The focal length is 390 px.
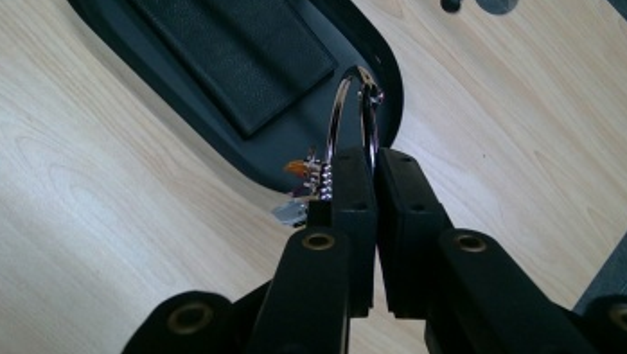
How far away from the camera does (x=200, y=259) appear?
30.5 centimetres

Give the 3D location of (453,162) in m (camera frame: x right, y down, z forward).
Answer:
(0.124, -0.013, 0.336)

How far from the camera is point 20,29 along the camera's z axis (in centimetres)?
29.9

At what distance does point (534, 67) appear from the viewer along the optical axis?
35.1 centimetres

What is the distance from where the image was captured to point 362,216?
0.08 meters

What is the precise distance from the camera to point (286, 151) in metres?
0.32

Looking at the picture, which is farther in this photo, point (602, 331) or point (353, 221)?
point (353, 221)

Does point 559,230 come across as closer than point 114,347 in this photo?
No

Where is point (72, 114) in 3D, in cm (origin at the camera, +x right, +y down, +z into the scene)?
(-17.9, -4.7, 30.0)

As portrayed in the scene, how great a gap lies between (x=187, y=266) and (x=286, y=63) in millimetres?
173

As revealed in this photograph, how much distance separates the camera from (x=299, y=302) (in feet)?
0.20

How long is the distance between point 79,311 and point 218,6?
0.25 meters

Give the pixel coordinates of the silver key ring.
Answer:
(354,114)

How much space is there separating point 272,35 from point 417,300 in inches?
10.36

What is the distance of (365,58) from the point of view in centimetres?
32.7

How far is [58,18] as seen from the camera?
30.2 centimetres

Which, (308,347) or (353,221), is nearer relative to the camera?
(308,347)

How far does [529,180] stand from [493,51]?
124 millimetres
